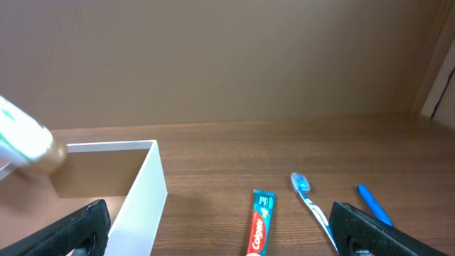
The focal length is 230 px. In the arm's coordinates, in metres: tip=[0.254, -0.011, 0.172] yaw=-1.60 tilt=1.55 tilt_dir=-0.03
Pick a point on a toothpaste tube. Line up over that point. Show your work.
Toothpaste tube: pixel (264, 198)
Where the gripper would land: below the image
Gap right in the image ≈ 0.051 m
Gap up in the image ≈ 0.198 m
Image right, in the arm's axes = (cos(yaw), sin(yaw)) = (cos(-1.60), sin(-1.60)) = (-0.029, -1.000)
Image up, in the arm's axes = (-sin(yaw), cos(yaw)) = (1.000, -0.029)
Move = gap right × image right + gap up × image up = 0.051 × (-0.029, -1.000) + 0.198 × (1.000, -0.029) = (0.197, -0.057) m
Goal = tip + move = (0.254, -0.011) + (0.197, -0.057) = (0.451, -0.068) m
Length of the move = √(0.197² + (-0.057)²) = 0.205 m
Lined up before the move (within 0.02 m)? 0.205 ≥ 0.02, so no
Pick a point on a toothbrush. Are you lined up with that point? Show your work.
Toothbrush: pixel (301, 184)
Where the gripper would land: below the image
Gap right in the image ≈ 0.114 m
Gap up in the image ≈ 0.225 m
Image right, in the arm's axes = (cos(yaw), sin(yaw)) = (cos(-1.60), sin(-1.60)) = (-0.029, -1.000)
Image up, in the arm's axes = (-sin(yaw), cos(yaw)) = (1.000, -0.029)
Move = gap right × image right + gap up × image up = 0.114 × (-0.029, -1.000) + 0.225 × (1.000, -0.029) = (0.222, -0.121) m
Goal = tip + move = (0.254, -0.011) + (0.222, -0.121) = (0.476, -0.132) m
Length of the move = √(0.222² + (-0.121)²) = 0.253 m
Lined up (within 0.02 m)? 0.253 ≥ 0.02, so no
